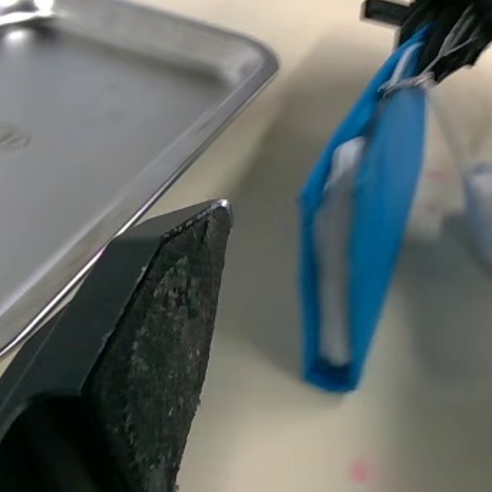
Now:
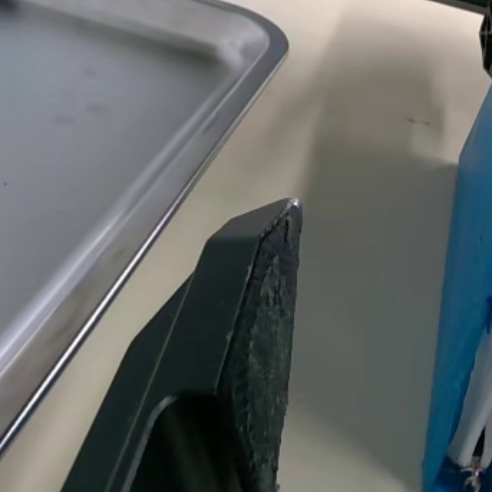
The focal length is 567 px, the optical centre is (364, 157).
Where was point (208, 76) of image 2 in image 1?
[211, 92]
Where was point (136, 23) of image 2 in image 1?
[154, 48]
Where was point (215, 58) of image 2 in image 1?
[218, 76]
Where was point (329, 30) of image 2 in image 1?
[321, 55]
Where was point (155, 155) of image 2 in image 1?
[159, 151]
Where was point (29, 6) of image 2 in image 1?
[67, 34]
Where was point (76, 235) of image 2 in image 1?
[91, 208]
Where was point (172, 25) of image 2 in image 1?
[184, 49]
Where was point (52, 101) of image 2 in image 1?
[80, 109]
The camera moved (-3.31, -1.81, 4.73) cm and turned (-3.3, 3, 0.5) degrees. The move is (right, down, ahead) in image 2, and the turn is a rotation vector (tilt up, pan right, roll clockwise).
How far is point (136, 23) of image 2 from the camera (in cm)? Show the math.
In image 1: (154, 48)
Lens distortion: small
Without the rotation = (154, 48) rotated by (3.3, -3, -0.5) degrees = (115, 13)
Shift in x = 115 - 136 = -21 px
Pixels from centre = 115 - 364 = -249 px
Depth = (focal length · move right - pixels from centre · move ahead) / shift = (567 · (-3.31) - (-249) · 4.73) / (-21) = (-1876.77 - (-1177.77)) / (-21) = -699 / (-21) = 33.3 cm
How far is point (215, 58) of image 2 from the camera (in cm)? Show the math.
In image 1: (218, 76)
Lens distortion: small
Without the rotation = (218, 76) rotated by (3.3, -3, -0.5) degrees = (183, 42)
Shift in x = 183 - 215 = -32 px
Pixels from centre = 183 - 364 = -181 px
Depth = (focal length · move right - pixels from centre · move ahead) / shift = (567 · (-3.31) - (-181) · 4.73) / (-32) = (-1876.77 - (-856.13)) / (-32) = -1020.64 / (-32) = 31.9 cm
